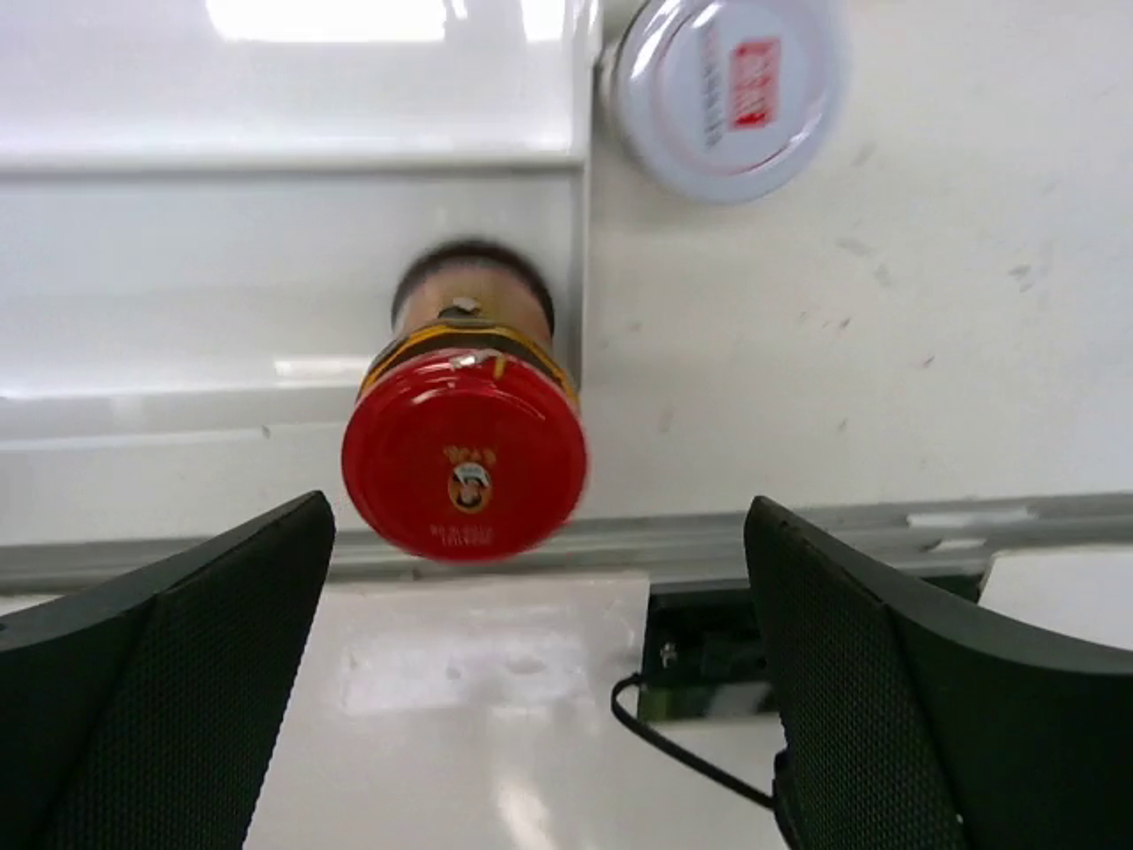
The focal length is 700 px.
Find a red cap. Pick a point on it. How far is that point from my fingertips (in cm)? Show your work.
Where the fingertips would meet: at (537, 513), depth ≈ 14.9 cm
Red cap: at (466, 443), depth ≈ 17.9 cm
Forward = object depth − fingertip depth = 17.9 − 14.9 = 3.0 cm
Right of the fingertips ≈ -2.0 cm
Down from the fingertips ≈ -1.5 cm
Distance = √(forward² + right² + down²) = √(3.0² + (-2.0)² + (-1.5)²) = 3.9 cm
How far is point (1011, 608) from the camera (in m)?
0.424
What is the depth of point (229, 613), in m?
0.105
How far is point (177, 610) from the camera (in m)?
0.092
